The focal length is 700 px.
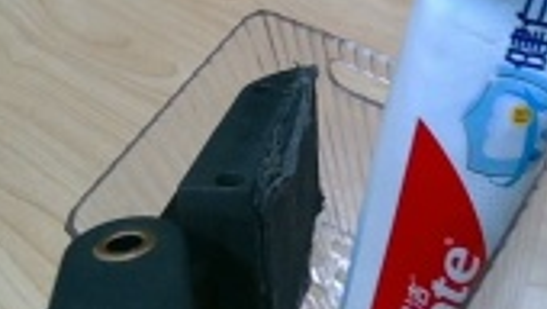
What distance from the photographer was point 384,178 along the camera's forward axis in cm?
18.6

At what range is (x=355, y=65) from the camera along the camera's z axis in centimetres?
21.7

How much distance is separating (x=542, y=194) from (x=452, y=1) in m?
0.060

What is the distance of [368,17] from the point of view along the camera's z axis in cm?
38.8

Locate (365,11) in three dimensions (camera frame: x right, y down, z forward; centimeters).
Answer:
(5.3, -8.1, 39.1)

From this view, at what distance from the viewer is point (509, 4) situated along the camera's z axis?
0.506 feet

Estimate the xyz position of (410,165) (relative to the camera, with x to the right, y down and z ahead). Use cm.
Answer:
(3.6, 0.3, 17.8)

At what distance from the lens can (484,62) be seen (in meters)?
0.162

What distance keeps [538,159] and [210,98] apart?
0.107 meters

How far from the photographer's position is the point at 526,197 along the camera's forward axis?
170mm

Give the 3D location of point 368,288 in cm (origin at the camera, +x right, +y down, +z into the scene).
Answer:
(2.8, 3.8, 20.1)

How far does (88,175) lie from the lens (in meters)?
0.361

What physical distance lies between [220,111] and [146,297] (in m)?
0.172

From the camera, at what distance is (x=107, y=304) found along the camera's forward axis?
2.58 inches

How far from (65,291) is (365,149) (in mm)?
188

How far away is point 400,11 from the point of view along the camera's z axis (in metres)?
0.384

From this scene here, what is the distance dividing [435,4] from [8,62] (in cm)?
32.6
